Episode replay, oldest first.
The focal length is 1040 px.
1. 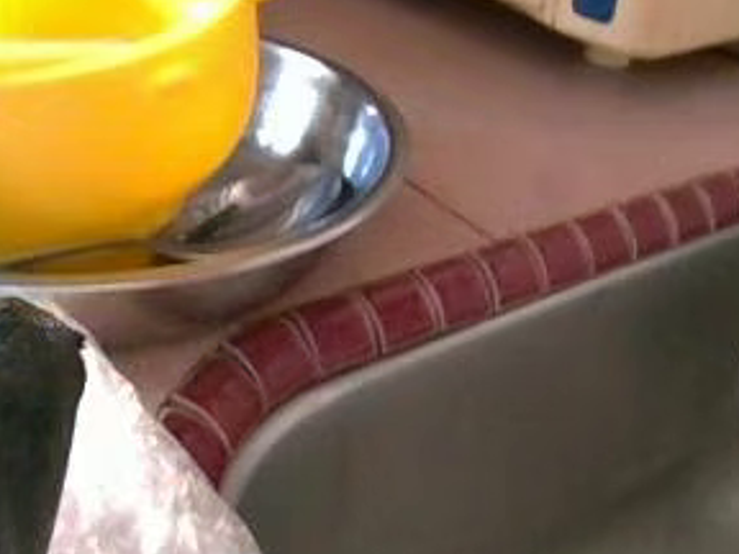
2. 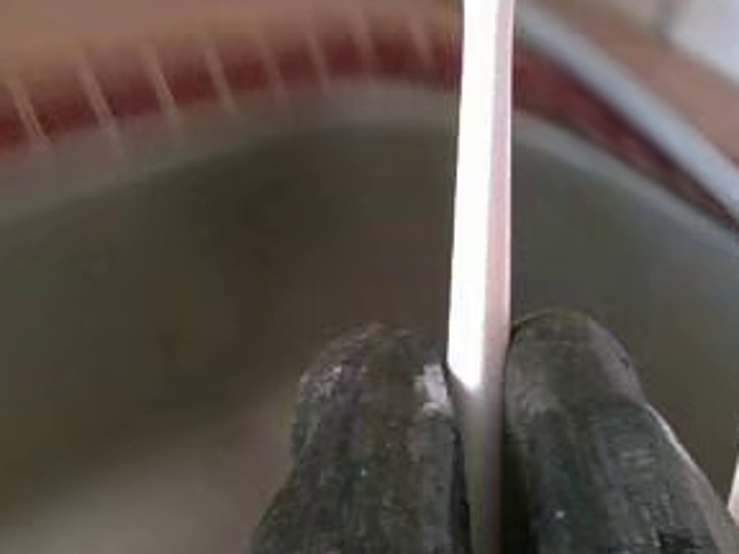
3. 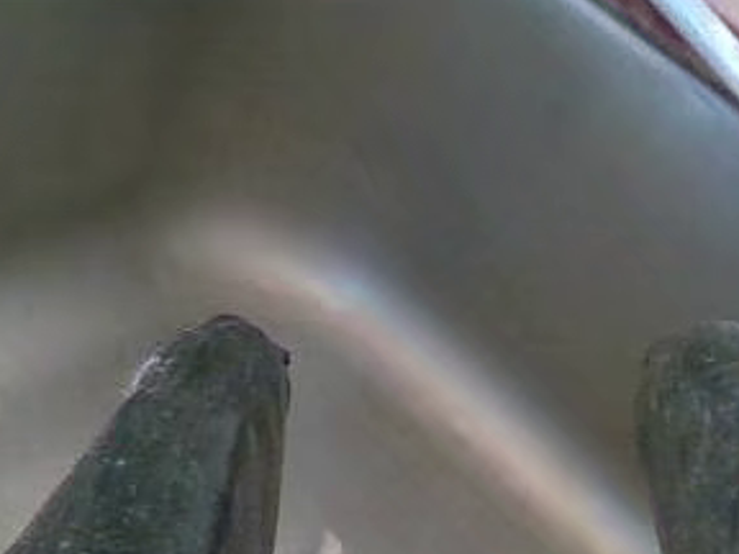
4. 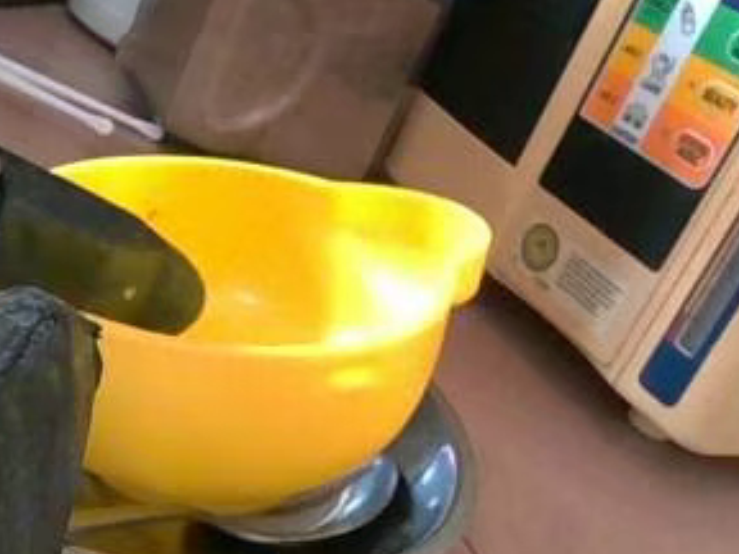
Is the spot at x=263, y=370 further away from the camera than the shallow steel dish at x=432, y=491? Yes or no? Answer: no
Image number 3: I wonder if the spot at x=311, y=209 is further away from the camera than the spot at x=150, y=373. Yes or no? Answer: yes
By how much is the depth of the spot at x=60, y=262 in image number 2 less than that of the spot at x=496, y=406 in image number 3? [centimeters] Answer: 7.4 centimetres
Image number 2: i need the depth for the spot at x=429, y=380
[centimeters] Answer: around 7.9 centimetres
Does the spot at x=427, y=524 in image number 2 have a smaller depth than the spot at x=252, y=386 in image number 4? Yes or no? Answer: yes
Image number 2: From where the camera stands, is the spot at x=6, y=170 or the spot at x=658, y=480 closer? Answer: the spot at x=658, y=480
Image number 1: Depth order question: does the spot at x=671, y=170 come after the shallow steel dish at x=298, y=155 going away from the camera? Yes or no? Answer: yes
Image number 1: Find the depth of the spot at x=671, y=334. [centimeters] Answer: around 33.8 centimetres
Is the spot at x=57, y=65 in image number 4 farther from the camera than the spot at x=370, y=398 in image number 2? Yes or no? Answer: yes
